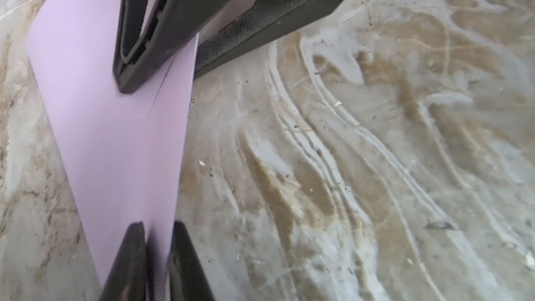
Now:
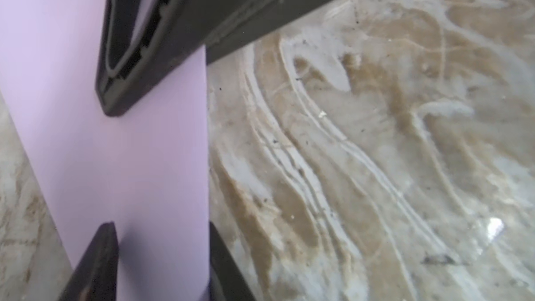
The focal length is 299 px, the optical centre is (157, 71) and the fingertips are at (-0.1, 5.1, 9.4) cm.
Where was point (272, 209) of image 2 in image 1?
[293, 183]
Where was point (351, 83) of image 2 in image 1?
[364, 77]
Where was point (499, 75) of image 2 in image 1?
[497, 71]
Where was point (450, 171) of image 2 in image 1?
[451, 152]
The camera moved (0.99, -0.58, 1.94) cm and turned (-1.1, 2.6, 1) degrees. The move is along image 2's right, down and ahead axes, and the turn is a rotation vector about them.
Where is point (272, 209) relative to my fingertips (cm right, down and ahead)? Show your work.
Same point in image 1: (293, 183)
Lens distortion: small
Corrected for the turn = (293, 183) rotated by (1.1, -2.6, -1) degrees = (278, 172)
Disparity in y = 172 - 209 = -37 px
Pixels from centre = 172 - 71 = 101 px
Depth = (focal length * move down - pixels from centre * move ahead) / disparity = (299 * (-0.58) - 101 * 1.94) / (-37) = (-173.42 - 195.94) / (-37) = -369.36 / (-37) = 10.0 cm
Right of the camera ≈ 3.8 cm
Down from the camera ≈ 4.3 cm
Offset = (right, down, depth) - fingertips = (3.8, 4.3, 10.0) - (-0.1, 5.1, 9.4) = (3.9, -0.8, 0.6) cm
Between the fingers? maybe
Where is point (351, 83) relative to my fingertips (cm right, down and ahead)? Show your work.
Same point in image 1: (364, 77)
Lens distortion: small
Corrected for the turn = (364, 77) rotated by (1.1, -2.6, -1) degrees = (345, 68)
Disparity in y = 68 - 83 = -15 px
Pixels from centre = 68 - 71 = -3 px
Depth = (focal length * move down - pixels from centre * move ahead) / disparity = (299 * (-0.58) - (-3) * 1.94) / (-15) = (-173.42 - (-5.82)) / (-15) = -167.6 / (-15) = 11.2 cm
Right of the camera = (x - centre x) * depth / focal length = (351 - 157) * 11.2 / 299 = 7.3 cm
Down from the camera = (y - centre y) * depth / focal length = (83 - 71) * 11.2 / 299 = 0.4 cm
Offset = (right, down, depth) - fingertips = (7.3, 0.4, 11.2) - (-0.1, 5.1, 9.4) = (7.4, -4.7, 1.8) cm
Between the fingers? no
